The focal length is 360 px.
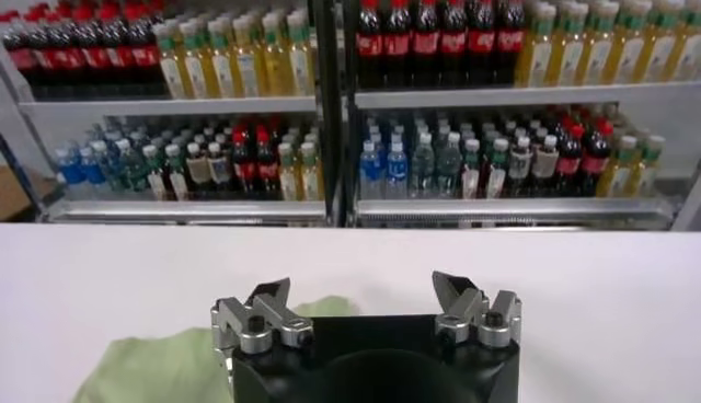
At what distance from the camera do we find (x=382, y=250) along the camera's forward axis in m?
0.330

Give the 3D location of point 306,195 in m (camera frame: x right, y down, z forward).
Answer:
(-0.153, -0.033, 1.150)

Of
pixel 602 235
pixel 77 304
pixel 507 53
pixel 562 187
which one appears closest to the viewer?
pixel 77 304

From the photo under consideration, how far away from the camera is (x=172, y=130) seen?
125.3cm

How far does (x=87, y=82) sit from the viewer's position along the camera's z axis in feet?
3.424

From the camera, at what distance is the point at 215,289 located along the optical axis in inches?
11.72

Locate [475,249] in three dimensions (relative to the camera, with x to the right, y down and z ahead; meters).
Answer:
(0.109, 0.039, 0.326)

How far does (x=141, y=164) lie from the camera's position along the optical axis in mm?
1161

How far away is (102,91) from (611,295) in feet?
4.181

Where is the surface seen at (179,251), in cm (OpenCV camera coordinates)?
(-16.5, 4.3, 34.0)

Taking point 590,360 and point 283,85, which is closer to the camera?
point 590,360

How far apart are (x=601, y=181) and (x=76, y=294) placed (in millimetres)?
1242

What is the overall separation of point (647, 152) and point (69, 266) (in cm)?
130.4

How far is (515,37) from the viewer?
90.9 cm

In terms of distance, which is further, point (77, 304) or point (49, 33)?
point (49, 33)

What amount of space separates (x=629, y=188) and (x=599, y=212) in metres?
0.128

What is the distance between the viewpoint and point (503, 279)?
0.962 ft

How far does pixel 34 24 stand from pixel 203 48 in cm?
45.5

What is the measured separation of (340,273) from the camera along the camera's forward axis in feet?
1.010

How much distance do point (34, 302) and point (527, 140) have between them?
3.566ft

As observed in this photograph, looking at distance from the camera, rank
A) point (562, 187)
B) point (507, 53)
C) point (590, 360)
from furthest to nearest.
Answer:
1. point (562, 187)
2. point (507, 53)
3. point (590, 360)

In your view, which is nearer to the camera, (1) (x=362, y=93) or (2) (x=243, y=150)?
(1) (x=362, y=93)

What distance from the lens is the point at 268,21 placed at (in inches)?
37.20
